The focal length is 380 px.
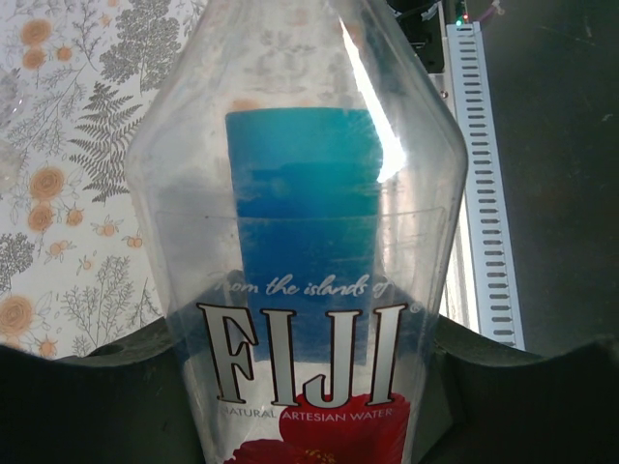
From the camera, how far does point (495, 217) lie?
0.39 m

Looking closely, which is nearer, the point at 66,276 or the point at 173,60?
the point at 66,276

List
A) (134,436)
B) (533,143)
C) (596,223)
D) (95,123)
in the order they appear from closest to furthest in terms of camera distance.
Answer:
(134,436)
(596,223)
(533,143)
(95,123)

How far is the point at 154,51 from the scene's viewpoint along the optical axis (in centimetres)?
46.6

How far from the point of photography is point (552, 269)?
375 mm

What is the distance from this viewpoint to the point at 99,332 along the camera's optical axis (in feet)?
1.25

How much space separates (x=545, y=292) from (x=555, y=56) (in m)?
0.28

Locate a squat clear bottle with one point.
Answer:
(309, 242)

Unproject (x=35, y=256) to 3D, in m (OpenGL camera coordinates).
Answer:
(-0.292, -0.026, -0.404)

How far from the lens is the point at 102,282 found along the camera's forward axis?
39.4 cm

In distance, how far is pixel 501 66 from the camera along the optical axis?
1.432ft

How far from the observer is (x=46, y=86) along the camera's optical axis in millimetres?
460

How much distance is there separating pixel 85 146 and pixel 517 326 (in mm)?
504

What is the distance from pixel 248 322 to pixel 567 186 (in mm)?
445

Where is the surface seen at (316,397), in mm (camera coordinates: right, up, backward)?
(2, -28, -64)

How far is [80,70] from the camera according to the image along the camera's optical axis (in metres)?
0.46

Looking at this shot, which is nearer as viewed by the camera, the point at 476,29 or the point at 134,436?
the point at 134,436

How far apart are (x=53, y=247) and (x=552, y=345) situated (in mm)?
518
